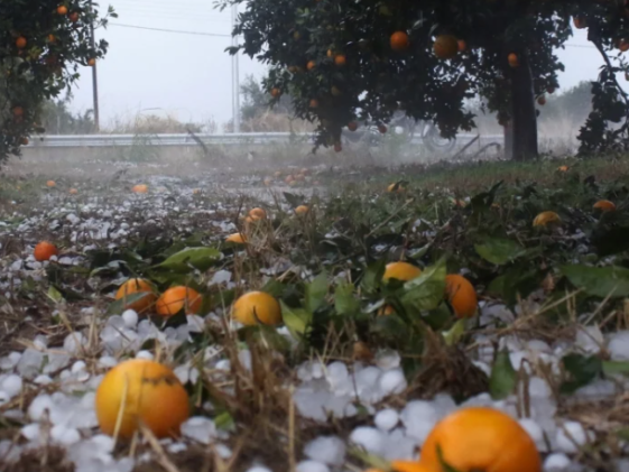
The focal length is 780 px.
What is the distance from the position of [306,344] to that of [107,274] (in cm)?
104

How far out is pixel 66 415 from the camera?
3.23 feet

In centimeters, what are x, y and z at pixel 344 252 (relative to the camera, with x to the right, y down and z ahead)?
(7, 4, 186)

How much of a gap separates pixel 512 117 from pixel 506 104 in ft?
2.45

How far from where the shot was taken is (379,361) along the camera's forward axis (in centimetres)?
109

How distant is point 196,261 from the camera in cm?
170

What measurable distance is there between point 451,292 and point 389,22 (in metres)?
1.73

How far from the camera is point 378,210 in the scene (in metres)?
2.49

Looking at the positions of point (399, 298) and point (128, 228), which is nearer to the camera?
point (399, 298)

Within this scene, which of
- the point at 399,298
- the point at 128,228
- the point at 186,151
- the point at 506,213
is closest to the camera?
the point at 399,298

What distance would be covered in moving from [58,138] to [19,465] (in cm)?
1191

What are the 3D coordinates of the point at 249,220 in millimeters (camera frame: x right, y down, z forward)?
(-178, -44, 2176)

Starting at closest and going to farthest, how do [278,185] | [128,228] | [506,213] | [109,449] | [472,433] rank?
[472,433], [109,449], [506,213], [128,228], [278,185]

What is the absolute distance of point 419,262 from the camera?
167cm

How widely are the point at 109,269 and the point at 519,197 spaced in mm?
1522

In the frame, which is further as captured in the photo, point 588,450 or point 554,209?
point 554,209

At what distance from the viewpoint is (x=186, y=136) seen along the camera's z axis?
10.9m

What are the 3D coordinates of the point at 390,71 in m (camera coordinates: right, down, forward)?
(0.70, -1.52, 7.18)

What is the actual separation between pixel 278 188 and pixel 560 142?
26.9ft

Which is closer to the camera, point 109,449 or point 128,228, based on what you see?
point 109,449

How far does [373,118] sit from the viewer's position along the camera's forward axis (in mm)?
8638

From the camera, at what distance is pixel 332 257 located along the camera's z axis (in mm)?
1838

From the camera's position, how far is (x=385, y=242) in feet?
6.33
